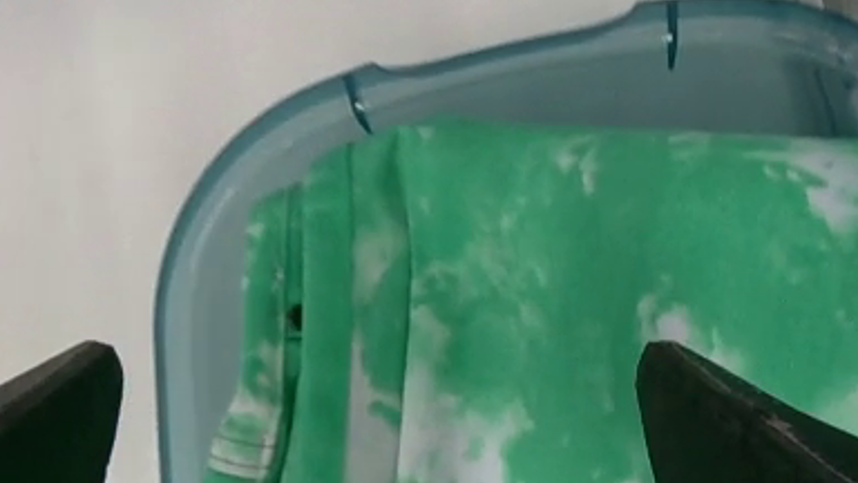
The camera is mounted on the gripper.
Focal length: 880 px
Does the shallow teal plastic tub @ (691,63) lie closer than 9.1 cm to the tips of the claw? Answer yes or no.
No.
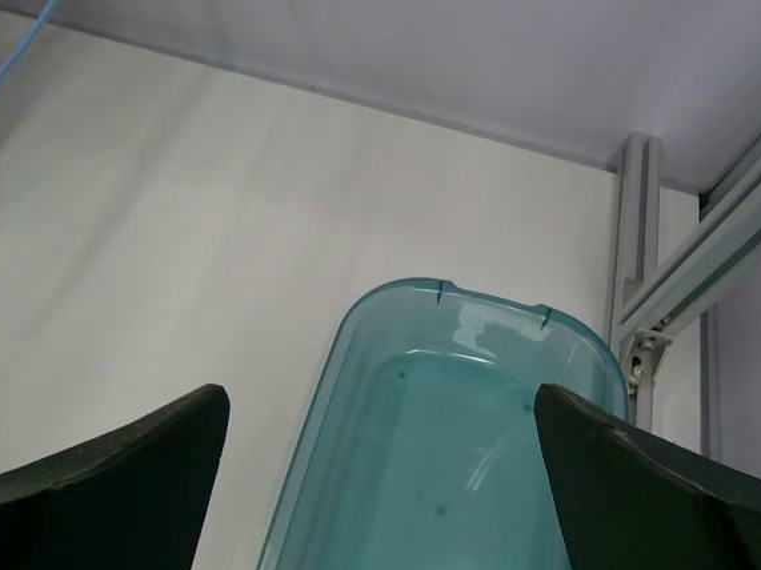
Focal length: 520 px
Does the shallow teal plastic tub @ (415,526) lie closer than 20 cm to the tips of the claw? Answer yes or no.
No.
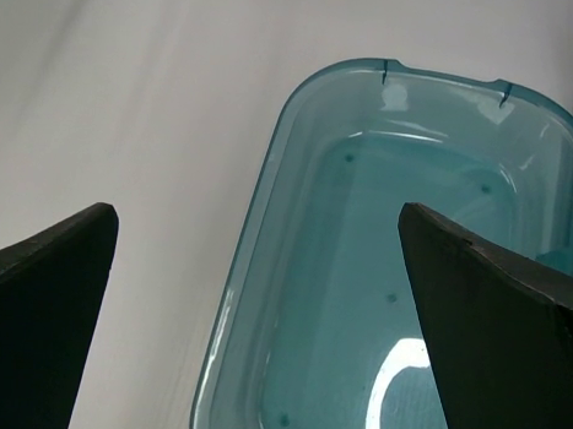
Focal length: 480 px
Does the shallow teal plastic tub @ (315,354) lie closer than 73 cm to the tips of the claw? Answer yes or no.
Yes.
